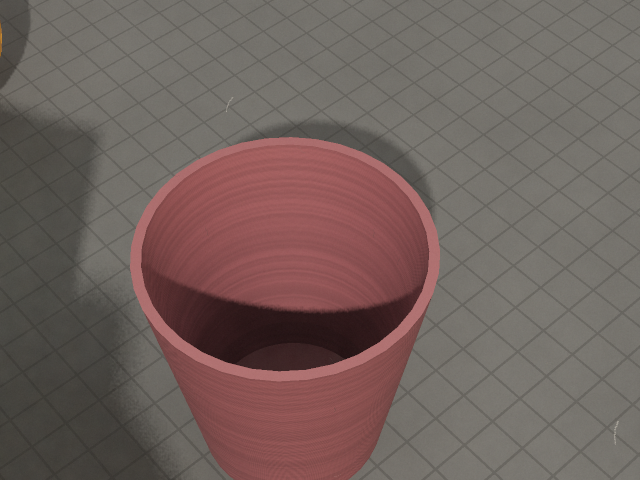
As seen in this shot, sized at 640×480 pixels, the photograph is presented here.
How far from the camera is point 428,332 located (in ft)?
1.37

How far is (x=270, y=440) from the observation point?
33.5 cm

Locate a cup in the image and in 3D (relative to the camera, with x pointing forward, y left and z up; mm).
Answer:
(286, 300), at (395, 11, -20)

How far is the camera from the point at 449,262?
0.44 m

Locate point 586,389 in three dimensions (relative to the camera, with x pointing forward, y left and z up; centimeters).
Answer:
(40.2, -9.1, -5.1)

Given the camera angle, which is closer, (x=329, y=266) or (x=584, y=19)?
(x=329, y=266)

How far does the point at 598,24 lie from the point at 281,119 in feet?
0.49

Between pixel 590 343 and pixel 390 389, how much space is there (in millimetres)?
105

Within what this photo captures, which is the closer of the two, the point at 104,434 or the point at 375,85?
the point at 104,434

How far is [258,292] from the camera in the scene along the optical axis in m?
0.39

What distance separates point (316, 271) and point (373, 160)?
54 millimetres

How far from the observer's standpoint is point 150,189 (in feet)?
1.51

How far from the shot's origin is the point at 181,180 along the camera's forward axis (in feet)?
1.12

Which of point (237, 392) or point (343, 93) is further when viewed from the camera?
point (343, 93)

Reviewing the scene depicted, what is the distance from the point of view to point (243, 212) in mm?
365

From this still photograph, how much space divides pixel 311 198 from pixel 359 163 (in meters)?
0.02

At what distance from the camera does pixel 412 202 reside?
336 millimetres

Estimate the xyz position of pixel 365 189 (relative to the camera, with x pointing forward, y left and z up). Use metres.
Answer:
(0.352, -0.014, 0.015)
